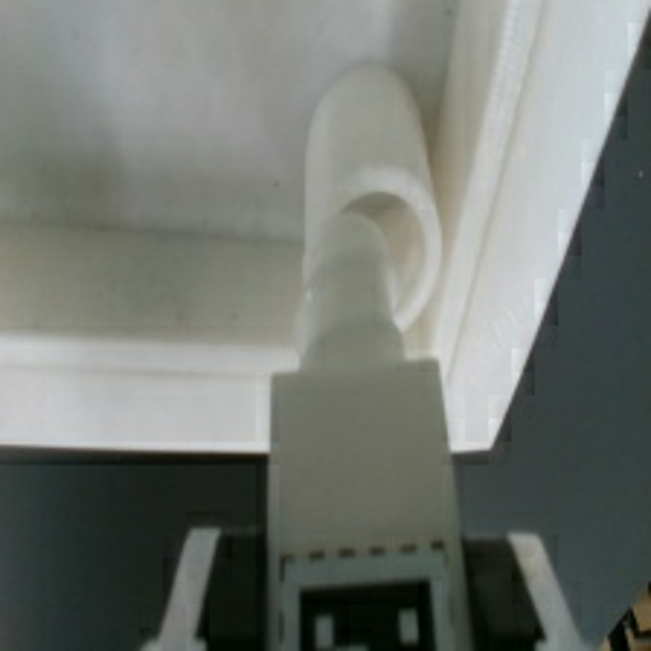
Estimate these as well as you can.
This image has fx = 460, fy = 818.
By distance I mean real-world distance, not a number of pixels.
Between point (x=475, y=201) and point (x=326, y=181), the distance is 3.4 cm.
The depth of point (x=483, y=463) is 20.2 cm.
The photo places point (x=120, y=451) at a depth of 18.8 cm.
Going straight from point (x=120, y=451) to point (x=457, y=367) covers 13.7 cm.
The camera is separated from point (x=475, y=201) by 10.5 cm.
